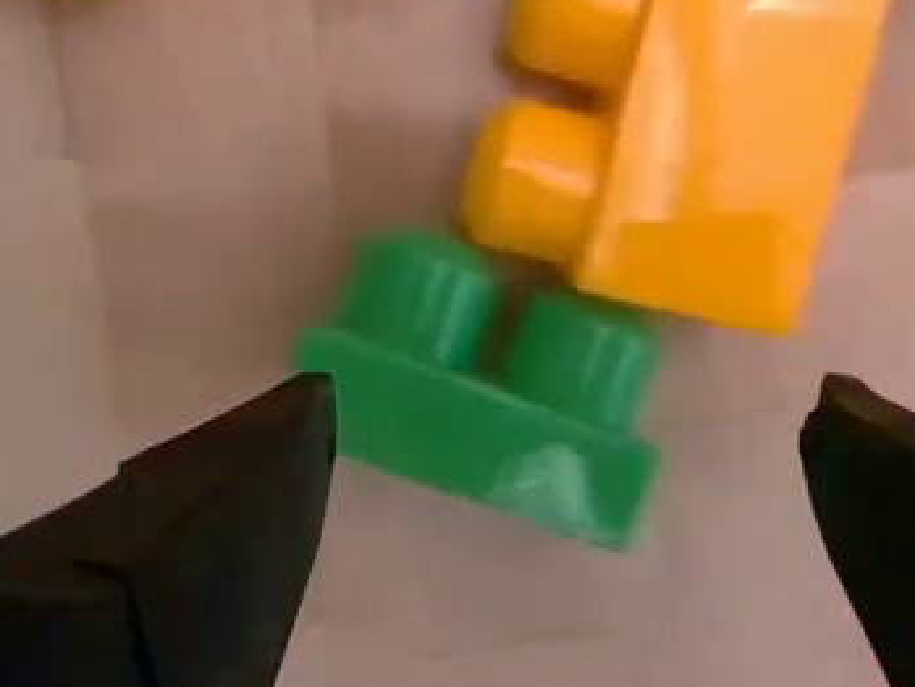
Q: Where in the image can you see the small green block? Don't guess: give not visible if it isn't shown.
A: (x=488, y=386)
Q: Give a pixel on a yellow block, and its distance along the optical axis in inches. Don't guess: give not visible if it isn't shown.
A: (x=703, y=111), 5.6 inches
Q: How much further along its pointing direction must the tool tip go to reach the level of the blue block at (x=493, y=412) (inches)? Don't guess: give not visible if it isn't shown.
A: not visible
